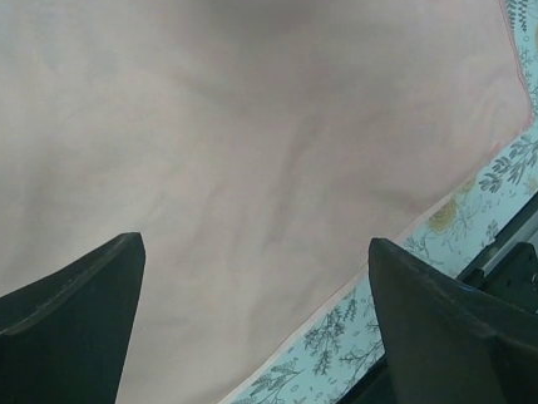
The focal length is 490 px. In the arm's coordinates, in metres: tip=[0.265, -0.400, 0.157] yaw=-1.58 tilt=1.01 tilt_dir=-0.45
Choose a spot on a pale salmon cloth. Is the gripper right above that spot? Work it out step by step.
Pale salmon cloth: pixel (258, 89)
Where the gripper would land: (117, 221)
Gap right in the image ≈ 0.085 m
Gap up in the image ≈ 0.078 m
Image right, in the arm's axes = (cos(yaw), sin(yaw)) = (cos(-1.58), sin(-1.58)) = (-0.009, -1.000)
Image up, in the arm's axes = (-sin(yaw), cos(yaw)) = (1.000, -0.009)
Move = gap right × image right + gap up × image up = 0.085 × (-0.009, -1.000) + 0.078 × (1.000, -0.009) = (0.077, -0.086) m
New position = tip + move = (0.265, -0.400) + (0.077, -0.086) = (0.342, -0.486) m
Length of the move = √(0.077² + (-0.086)²) = 0.115 m
Lined up (within 0.02 m)? 0.115 ≥ 0.02, so no
